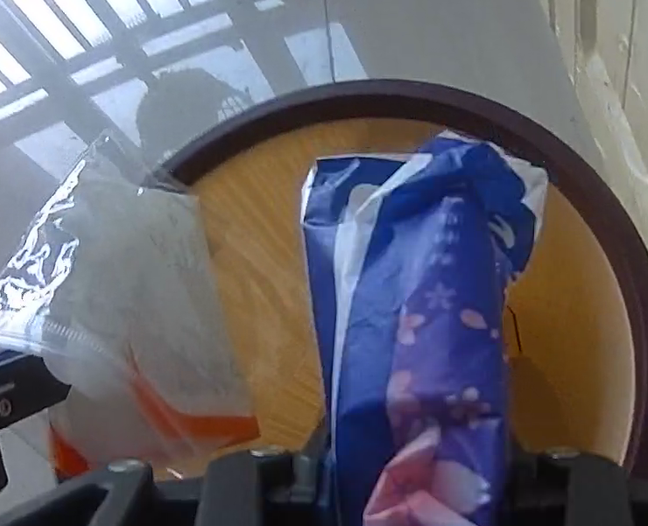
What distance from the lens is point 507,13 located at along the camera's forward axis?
598 mm

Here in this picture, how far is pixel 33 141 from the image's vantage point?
75.2 centimetres

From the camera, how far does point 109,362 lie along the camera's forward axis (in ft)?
0.625

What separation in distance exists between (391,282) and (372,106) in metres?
0.172

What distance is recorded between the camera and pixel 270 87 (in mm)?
653

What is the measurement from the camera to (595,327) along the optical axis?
25.2cm

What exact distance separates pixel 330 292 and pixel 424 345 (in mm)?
31

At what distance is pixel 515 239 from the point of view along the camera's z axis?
13.1cm

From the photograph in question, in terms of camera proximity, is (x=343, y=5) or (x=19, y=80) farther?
(x=19, y=80)

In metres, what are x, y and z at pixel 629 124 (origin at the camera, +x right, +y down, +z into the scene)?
(0.167, -0.078, 0.327)

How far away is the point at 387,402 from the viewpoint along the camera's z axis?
100 mm

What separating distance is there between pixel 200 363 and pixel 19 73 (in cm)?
79.5

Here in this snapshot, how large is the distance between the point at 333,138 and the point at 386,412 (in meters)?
0.211

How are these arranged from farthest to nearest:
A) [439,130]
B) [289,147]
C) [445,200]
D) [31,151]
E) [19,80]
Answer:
[19,80] → [31,151] → [289,147] → [439,130] → [445,200]

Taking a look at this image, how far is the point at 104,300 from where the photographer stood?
202 millimetres

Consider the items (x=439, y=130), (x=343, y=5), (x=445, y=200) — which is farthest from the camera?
(x=343, y=5)

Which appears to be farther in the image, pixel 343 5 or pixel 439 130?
pixel 343 5

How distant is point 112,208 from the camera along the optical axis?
0.727 ft

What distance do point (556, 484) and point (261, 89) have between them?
0.612 metres

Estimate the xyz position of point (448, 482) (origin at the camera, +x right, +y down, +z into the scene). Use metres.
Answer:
(0.018, 0.033, 0.092)

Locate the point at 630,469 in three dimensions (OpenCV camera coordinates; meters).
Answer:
(0.094, 0.065, 0.179)

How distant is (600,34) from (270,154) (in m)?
0.206

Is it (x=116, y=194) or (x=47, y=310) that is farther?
(x=116, y=194)
